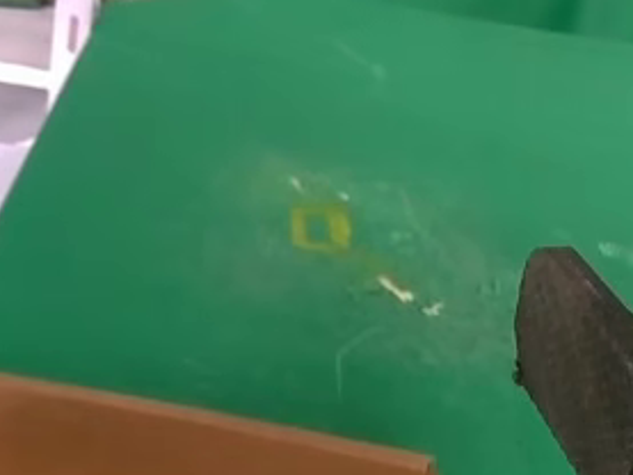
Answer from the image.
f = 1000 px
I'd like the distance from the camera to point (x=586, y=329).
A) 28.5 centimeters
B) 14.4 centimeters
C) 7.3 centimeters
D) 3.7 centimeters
B
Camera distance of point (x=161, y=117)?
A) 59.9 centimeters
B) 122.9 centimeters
A
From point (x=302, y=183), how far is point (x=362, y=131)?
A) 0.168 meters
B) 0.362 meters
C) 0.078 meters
C
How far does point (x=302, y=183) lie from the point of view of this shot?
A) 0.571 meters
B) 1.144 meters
A
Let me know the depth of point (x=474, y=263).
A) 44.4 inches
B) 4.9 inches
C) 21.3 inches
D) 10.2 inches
C
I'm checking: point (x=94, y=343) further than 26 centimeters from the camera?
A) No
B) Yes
B
